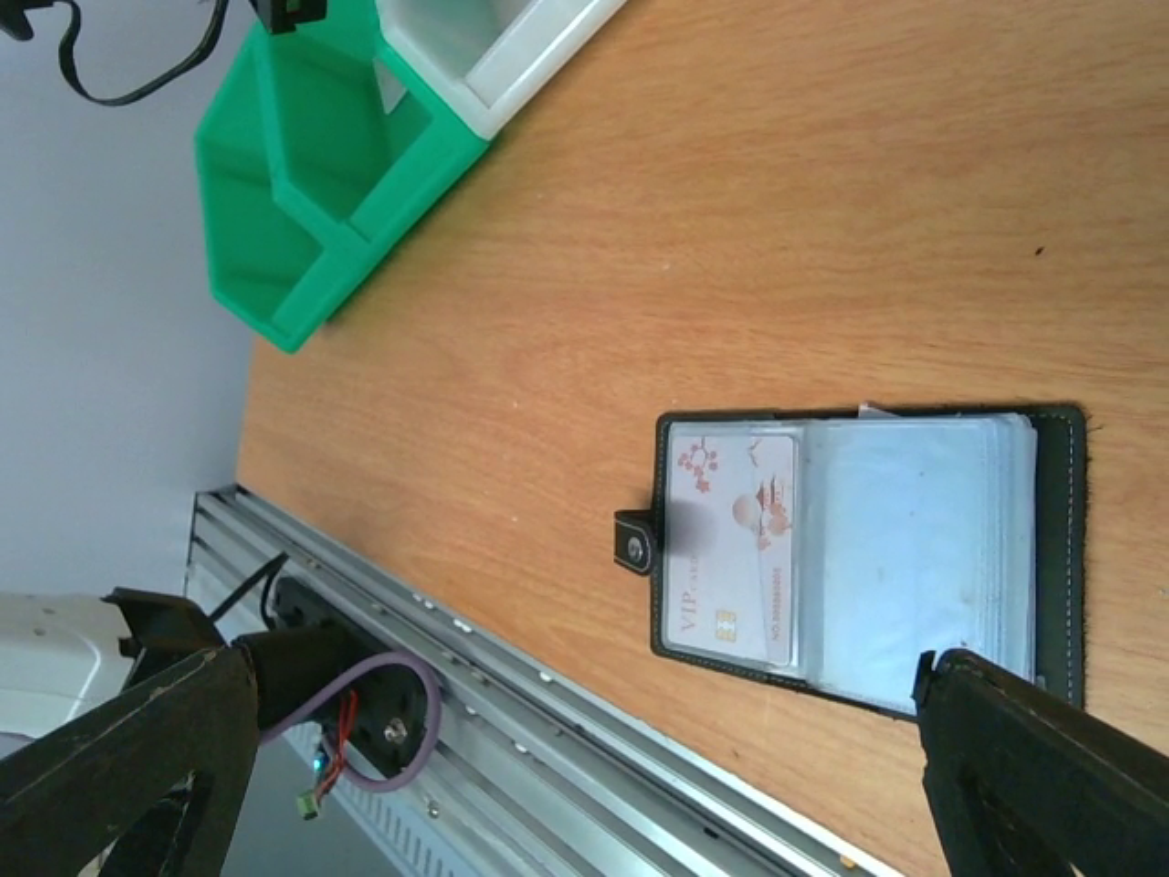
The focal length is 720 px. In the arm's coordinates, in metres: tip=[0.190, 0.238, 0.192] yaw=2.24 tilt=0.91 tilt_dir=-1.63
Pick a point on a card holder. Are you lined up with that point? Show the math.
Card holder: at (1062, 430)
Spot straight below the gripper: (976, 587)
Offset right in the picture ≈ 0.024 m
Offset up in the picture ≈ 0.048 m
Picture right, in the arm's axes = (cos(yaw), sin(yaw)) = (cos(2.24), sin(2.24)) = (-0.620, 0.784)
Picture up, in the arm's axes = (-sin(yaw), cos(yaw)) = (-0.784, -0.620)
Move = offset right * picture right + offset up * picture up = 0.024 * (-0.620, 0.784) + 0.048 * (-0.784, -0.620) = (-0.053, -0.011) m
Target = tip + move = (0.190, 0.238) + (-0.053, -0.011) = (0.137, 0.227) m
Distance to move = sqrt((-0.053)^2 + (-0.011)^2) = 0.054 m
Lined up (within 0.02 m)? 0.054 >= 0.02, so no
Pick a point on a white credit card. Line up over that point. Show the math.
White credit card: at (733, 521)
Spot straight below the gripper: (976, 587)
Offset right in the picture ≈ -0.087 m
Offset up in the picture ≈ 0.019 m
Picture right, in the arm's axes = (cos(yaw), sin(yaw)) = (cos(2.24), sin(2.24)) = (-0.620, 0.784)
Picture up, in the arm's axes = (-sin(yaw), cos(yaw)) = (-0.784, -0.620)
Move = offset right * picture right + offset up * picture up = -0.087 * (-0.620, 0.784) + 0.019 * (-0.784, -0.620) = (0.039, -0.080) m
Target = tip + move = (0.190, 0.238) + (0.039, -0.080) = (0.229, 0.158) m
Distance to move = sqrt(0.039^2 + (-0.080)^2) = 0.089 m
Lined up before the move (within 0.02 m)? 0.089 >= 0.02, so no
